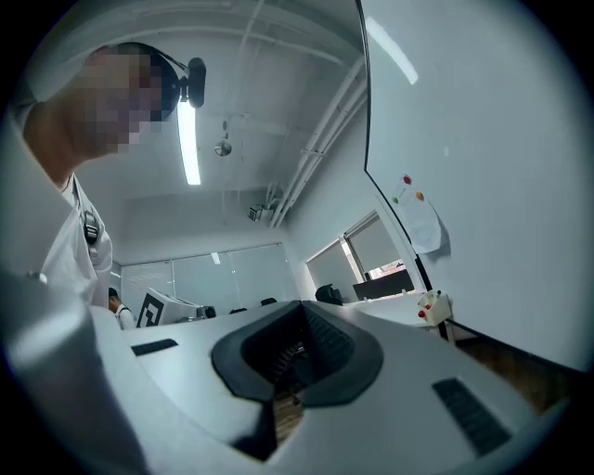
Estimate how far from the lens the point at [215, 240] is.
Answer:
around 2.53 meters
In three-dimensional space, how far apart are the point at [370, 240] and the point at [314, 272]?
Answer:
around 1.40 meters
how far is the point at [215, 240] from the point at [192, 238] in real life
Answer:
around 0.47 meters
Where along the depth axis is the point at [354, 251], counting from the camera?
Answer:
around 1.98 meters
